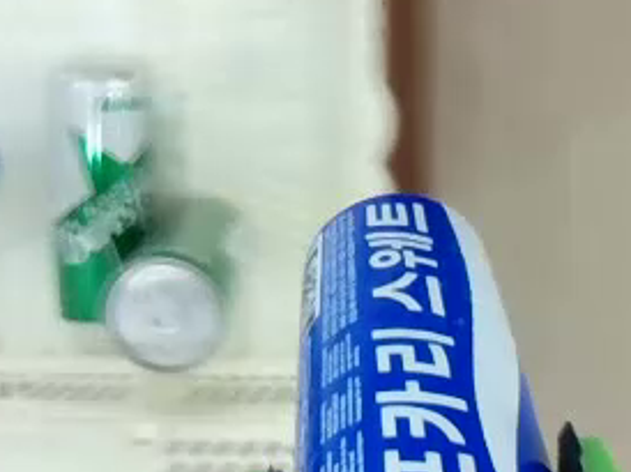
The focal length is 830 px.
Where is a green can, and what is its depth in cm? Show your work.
Position in the image: (169, 295)
Edge pixels: (117, 280), (232, 286)
Size in pixels = √((232 − 117)² + (286 − 280)²) = 115 px
Real size ≈ 4.8 cm
Distance = focal length × real size ÷ size in pixels = 830 × 4.8 ÷ 115 = 34.6 cm
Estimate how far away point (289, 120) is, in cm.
44.7
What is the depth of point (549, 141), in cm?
45.8
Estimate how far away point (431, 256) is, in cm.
16.6
